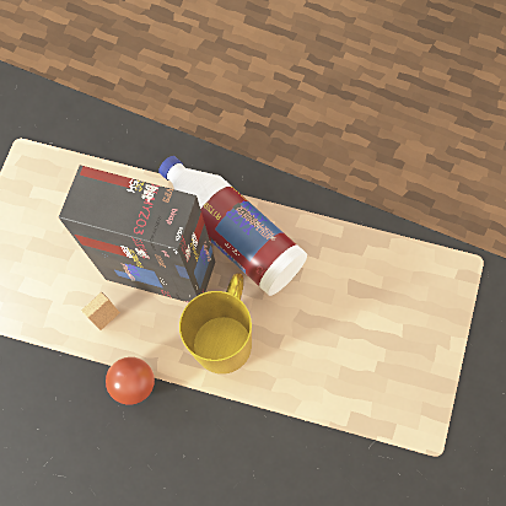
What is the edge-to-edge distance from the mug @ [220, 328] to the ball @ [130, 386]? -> 52 mm
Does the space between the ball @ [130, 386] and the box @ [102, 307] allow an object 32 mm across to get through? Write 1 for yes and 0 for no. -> 1
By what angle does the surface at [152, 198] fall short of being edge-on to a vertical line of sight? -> 90°
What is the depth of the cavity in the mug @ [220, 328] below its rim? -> 92 mm
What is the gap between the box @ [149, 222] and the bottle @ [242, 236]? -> 9 mm
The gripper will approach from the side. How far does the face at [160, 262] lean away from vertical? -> 0°
